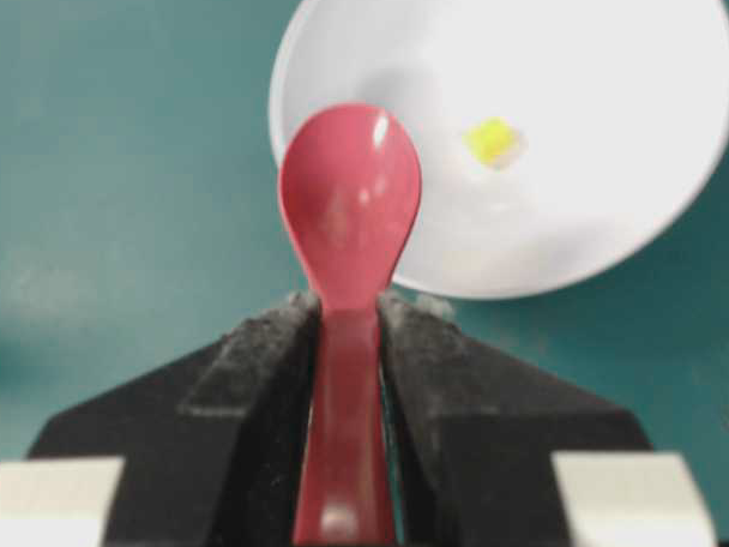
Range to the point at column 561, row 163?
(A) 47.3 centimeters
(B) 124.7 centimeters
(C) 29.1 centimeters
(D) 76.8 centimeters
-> C
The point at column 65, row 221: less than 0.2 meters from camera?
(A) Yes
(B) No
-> B
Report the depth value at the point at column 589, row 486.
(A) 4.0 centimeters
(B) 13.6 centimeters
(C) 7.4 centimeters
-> C
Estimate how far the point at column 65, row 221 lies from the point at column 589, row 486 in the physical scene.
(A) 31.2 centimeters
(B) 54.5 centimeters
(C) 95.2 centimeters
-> A
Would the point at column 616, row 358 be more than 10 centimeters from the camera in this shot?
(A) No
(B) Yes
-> B
